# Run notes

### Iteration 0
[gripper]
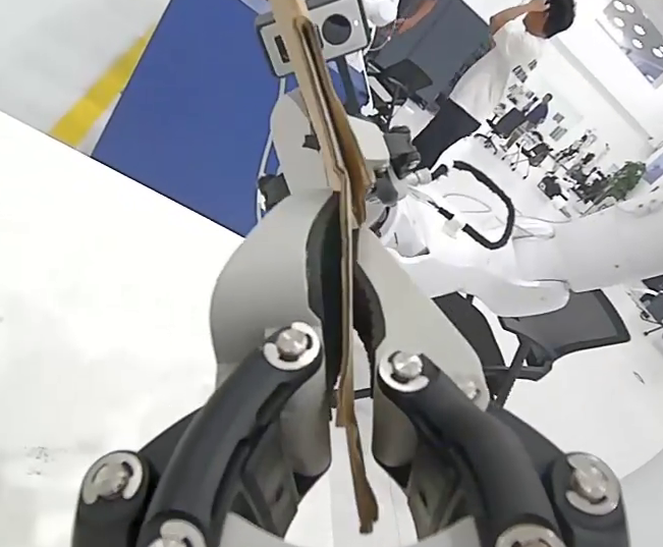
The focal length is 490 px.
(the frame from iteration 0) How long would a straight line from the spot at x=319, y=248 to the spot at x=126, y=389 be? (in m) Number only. 0.422
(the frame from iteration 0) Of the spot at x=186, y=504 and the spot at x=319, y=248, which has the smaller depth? spot at x=186, y=504

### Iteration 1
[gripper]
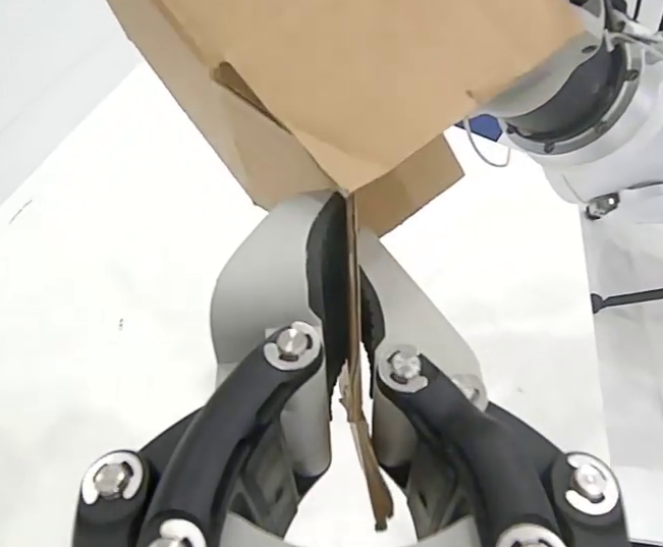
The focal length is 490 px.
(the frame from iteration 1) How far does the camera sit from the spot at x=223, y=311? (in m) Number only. 0.104
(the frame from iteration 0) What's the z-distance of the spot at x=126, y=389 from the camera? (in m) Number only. 0.472

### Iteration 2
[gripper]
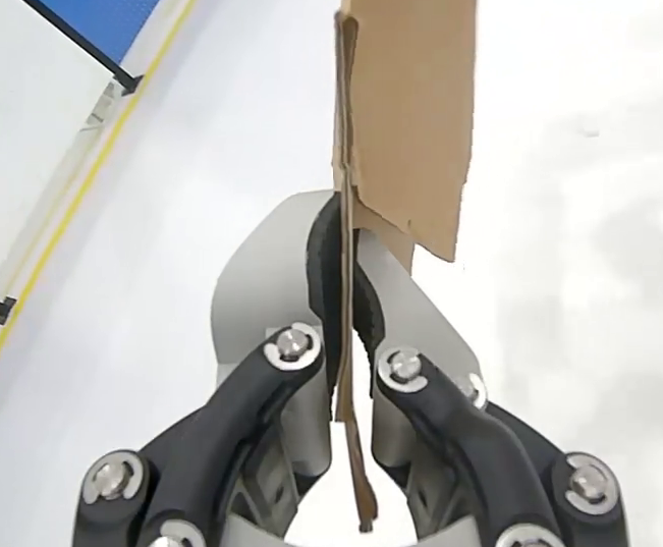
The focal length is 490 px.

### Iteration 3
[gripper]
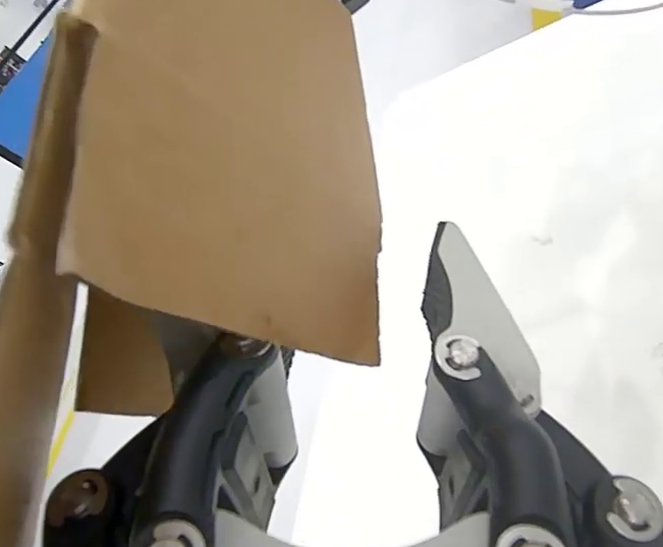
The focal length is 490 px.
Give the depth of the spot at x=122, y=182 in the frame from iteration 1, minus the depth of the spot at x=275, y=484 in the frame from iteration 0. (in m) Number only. 0.391
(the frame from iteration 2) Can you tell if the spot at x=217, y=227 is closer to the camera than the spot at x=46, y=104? Yes

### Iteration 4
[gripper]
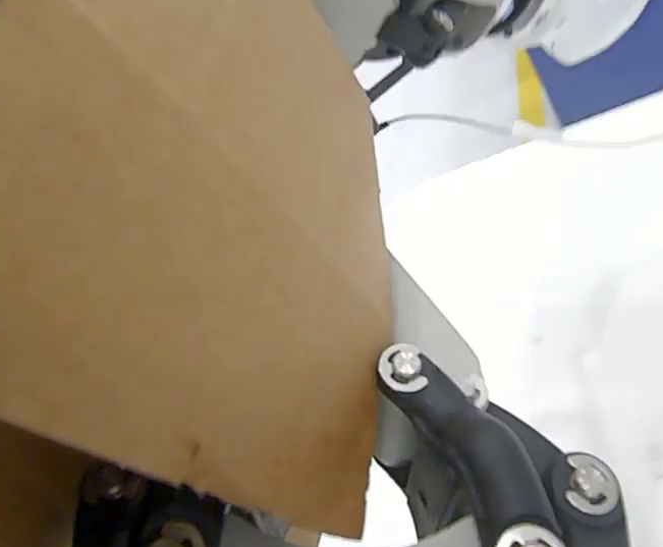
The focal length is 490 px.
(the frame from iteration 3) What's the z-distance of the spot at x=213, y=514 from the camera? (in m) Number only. 0.069
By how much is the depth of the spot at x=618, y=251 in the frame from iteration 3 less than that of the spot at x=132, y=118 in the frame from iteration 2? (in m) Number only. 2.095
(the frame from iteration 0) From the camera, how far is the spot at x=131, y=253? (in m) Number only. 0.591
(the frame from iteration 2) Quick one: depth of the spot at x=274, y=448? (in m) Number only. 0.087
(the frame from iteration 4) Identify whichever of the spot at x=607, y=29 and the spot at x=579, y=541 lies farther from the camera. spot at x=607, y=29
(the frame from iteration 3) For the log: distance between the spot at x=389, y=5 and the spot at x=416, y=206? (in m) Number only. 2.317
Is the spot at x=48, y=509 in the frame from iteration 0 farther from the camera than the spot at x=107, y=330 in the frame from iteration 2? No
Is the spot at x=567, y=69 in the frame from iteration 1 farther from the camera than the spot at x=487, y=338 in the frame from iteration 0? No
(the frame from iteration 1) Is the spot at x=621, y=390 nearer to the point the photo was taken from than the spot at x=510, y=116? No
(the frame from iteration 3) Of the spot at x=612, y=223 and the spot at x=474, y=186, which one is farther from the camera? spot at x=474, y=186
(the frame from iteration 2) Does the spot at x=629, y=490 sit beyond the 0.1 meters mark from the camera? Yes
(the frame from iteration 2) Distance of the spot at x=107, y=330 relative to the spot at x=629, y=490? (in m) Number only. 1.824
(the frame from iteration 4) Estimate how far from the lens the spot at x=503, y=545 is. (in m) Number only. 0.062
